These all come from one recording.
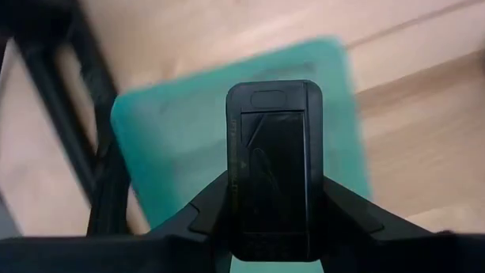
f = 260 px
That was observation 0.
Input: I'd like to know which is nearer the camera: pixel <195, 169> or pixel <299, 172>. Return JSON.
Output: {"answer": "pixel <299, 172>"}
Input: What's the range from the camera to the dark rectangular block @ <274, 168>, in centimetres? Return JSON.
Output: {"answer_cm": 7.8}
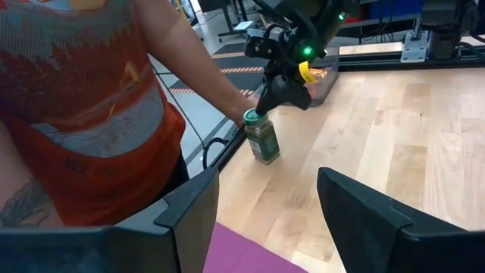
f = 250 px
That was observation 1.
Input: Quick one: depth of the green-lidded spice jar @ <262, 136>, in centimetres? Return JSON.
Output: {"answer_cm": 47.3}
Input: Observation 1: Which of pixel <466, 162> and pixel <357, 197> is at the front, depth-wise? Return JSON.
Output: {"answer": "pixel <357, 197>"}
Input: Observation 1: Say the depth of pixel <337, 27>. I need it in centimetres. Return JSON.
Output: {"answer_cm": 33.6}
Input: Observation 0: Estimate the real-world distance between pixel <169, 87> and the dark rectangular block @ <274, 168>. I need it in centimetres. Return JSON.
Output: {"answer_cm": 21.4}
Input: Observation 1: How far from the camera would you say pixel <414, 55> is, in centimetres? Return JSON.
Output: {"answer_cm": 61.4}
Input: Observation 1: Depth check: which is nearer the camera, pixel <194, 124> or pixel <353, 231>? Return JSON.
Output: {"answer": "pixel <353, 231>"}
